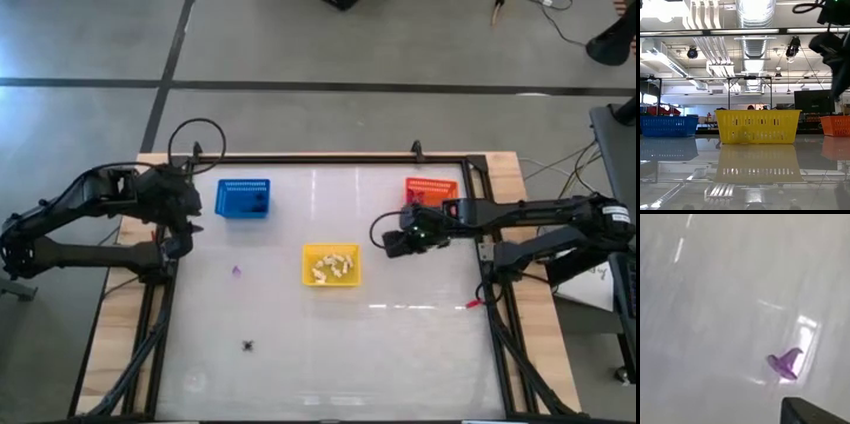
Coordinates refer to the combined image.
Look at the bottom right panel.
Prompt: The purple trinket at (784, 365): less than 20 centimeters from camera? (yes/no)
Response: No

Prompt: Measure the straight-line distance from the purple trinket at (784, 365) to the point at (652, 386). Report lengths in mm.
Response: approx 95 millimeters

